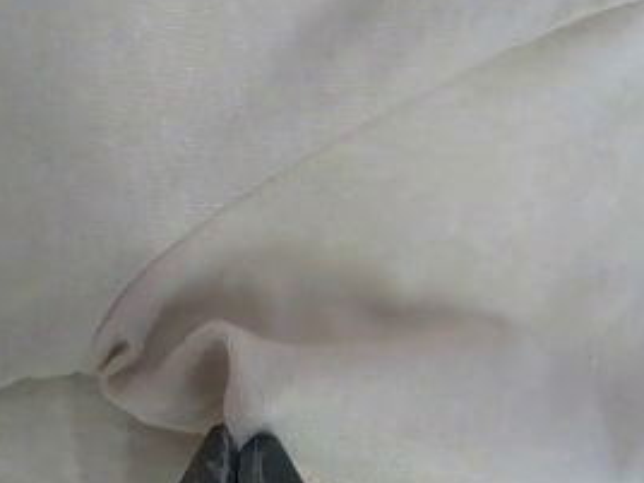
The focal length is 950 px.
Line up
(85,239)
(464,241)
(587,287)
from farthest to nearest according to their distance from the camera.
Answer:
(587,287), (464,241), (85,239)

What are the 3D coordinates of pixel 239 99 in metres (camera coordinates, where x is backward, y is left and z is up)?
(-0.168, 0.015, 0.025)

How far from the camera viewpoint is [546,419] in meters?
0.210

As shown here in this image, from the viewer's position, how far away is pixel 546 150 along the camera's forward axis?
209 millimetres

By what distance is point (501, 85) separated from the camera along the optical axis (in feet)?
0.651

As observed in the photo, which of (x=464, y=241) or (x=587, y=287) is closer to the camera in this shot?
(x=464, y=241)

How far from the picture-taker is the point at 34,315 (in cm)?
15.5

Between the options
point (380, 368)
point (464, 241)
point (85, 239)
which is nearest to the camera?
point (85, 239)

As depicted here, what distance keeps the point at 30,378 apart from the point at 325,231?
0.202 feet

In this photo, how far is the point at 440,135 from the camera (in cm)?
19.4

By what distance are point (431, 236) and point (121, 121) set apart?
7.1 centimetres

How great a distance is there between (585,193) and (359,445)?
0.272 ft

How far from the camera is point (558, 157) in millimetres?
211

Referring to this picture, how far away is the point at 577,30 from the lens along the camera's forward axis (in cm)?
20.4

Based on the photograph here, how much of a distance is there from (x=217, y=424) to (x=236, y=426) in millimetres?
12

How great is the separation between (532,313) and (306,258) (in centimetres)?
6.2

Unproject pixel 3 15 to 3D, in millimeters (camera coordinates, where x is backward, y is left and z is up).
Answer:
(-144, 48, 34)

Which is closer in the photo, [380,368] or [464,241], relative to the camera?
[380,368]

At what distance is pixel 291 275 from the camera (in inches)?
7.05

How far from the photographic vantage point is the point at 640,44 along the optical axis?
0.212m

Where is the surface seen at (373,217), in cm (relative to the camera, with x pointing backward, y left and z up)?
(-18.8, -1.0, 0.4)

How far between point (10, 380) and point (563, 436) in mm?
124
